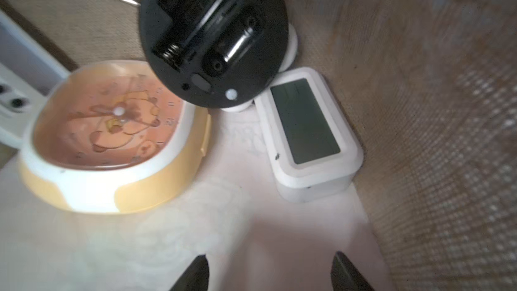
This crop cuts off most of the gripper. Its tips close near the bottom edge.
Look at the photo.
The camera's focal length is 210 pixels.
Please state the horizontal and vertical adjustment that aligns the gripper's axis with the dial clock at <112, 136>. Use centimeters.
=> Shift 9.9 cm to the left and 3.8 cm up.
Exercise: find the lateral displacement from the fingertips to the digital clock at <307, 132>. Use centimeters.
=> From here, 2.8 cm to the right.
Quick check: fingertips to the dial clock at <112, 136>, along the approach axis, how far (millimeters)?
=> The dial clock at <112, 136> is 63 mm ahead.
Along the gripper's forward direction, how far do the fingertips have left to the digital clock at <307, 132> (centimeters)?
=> 6.7 cm more.
